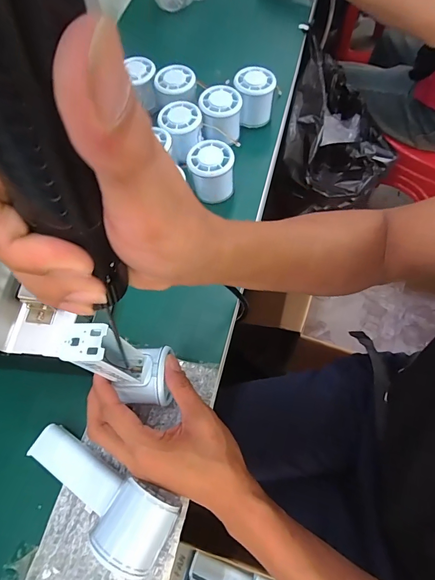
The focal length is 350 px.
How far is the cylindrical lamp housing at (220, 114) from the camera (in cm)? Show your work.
Opposite edges: (226, 85), (226, 143)
Actual size ≈ 8.0 cm
Size in pixels = 143 − 85 = 58 px
Depth = focal length × actual size / size in pixels = 350 × 8.0 / 58 = 48.3 cm
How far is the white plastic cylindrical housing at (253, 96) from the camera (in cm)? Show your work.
Opposite edges: (254, 65), (254, 128)
Actual size ≈ 8.8 cm
Size in pixels = 128 − 65 = 63 px
Depth = focal length × actual size / size in pixels = 350 × 8.8 / 63 = 48.9 cm
